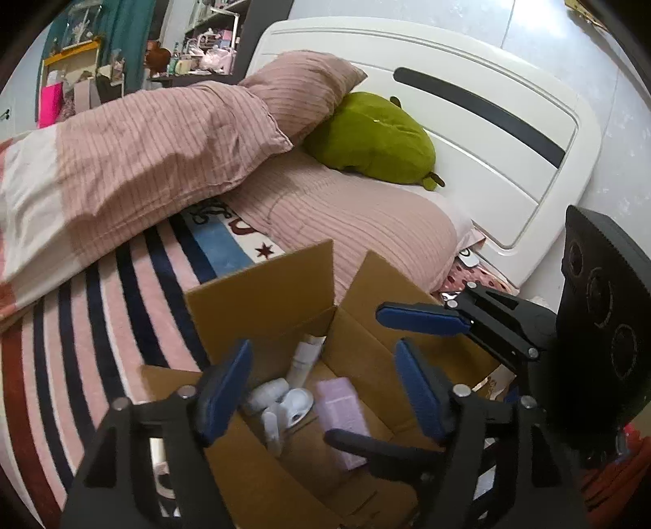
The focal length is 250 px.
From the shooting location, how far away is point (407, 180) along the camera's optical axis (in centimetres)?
53.8

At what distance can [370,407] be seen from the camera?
26.9cm

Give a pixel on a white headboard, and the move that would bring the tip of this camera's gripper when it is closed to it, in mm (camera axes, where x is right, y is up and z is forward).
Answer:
(488, 134), offset (410, 384, 317)

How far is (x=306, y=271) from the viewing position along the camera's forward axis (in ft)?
0.673

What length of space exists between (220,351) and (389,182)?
0.526 metres

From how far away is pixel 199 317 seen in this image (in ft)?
0.491

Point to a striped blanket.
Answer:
[102,309]

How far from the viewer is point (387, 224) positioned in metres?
0.408

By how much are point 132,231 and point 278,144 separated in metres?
0.288

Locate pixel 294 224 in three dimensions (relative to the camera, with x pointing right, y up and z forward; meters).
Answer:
(-0.052, 0.088, 0.424)

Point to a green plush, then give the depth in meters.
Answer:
[374, 138], 0.489 meters

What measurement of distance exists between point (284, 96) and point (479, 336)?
19.49 inches

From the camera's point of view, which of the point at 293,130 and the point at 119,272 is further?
the point at 293,130

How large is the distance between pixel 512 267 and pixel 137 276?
811 mm

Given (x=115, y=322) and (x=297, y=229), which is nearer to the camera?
(x=115, y=322)

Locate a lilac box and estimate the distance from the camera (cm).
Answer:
[342,411], 23.8 cm

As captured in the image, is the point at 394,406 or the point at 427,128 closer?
the point at 394,406

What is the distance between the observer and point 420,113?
21.59 inches

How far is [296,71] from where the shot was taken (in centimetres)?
37.7

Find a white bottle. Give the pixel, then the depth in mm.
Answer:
[305, 354], 252 mm

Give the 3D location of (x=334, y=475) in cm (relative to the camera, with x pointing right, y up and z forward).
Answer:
(1.1, -21.9, 20.8)

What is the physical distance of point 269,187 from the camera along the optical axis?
47.2cm

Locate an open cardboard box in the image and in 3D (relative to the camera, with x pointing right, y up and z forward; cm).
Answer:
(265, 297), at (-4.5, -1.7, 18.4)
